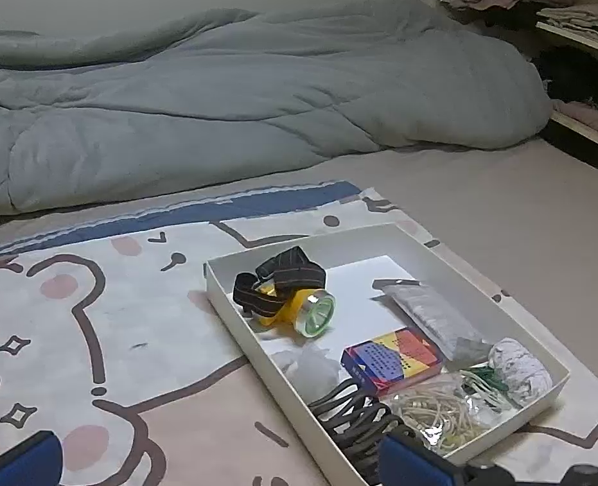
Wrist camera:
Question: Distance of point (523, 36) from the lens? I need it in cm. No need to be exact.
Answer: approx. 139cm

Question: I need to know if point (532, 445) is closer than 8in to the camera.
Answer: no

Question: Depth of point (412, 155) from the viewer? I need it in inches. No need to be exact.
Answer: approx. 41in

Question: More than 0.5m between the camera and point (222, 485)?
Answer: no

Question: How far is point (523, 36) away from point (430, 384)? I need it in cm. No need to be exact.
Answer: approx. 144cm

